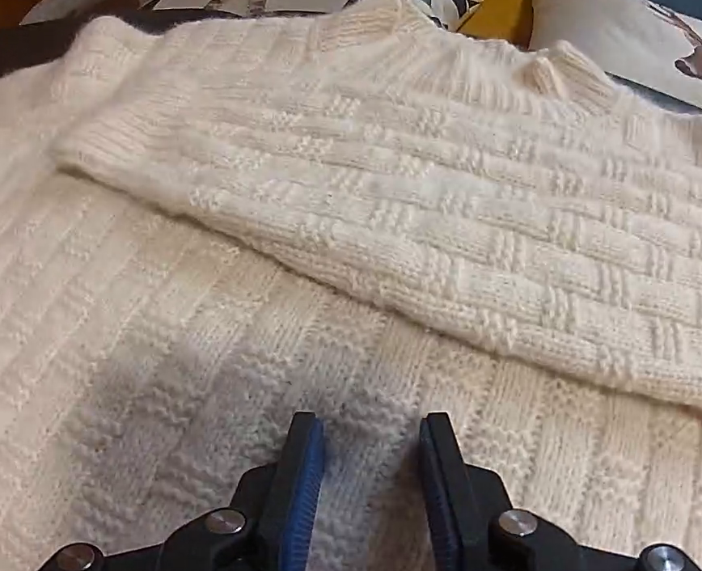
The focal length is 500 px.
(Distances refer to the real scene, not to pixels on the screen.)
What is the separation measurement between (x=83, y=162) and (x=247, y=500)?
16.0 centimetres

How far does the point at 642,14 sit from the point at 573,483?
0.663m

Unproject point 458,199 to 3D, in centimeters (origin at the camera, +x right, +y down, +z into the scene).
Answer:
(3.5, -2.8, 15.9)

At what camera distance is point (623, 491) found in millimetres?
109

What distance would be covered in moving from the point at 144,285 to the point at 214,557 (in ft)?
0.353

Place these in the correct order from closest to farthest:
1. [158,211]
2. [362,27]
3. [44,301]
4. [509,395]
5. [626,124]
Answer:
[509,395] < [44,301] < [158,211] < [626,124] < [362,27]

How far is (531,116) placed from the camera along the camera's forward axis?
0.210 m

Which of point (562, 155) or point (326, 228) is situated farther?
point (562, 155)

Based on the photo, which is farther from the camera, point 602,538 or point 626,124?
point 626,124

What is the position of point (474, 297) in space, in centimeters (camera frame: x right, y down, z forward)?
(3.5, 0.3, 13.7)

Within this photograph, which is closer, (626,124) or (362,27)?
(626,124)

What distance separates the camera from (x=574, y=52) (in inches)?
9.27

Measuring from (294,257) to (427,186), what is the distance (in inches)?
2.03

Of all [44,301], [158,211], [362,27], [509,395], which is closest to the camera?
[509,395]

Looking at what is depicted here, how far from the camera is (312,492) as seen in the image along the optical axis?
10.1 cm

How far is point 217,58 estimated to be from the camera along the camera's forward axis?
0.814ft

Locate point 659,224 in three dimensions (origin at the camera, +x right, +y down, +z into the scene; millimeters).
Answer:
(112, -23, 155)

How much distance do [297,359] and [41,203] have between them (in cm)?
14.1

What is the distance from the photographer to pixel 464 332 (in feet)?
0.443

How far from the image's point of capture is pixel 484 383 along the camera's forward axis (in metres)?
0.132

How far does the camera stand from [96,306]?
15.1 centimetres

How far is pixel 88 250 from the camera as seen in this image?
0.546 ft

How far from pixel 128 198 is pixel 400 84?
0.442 feet
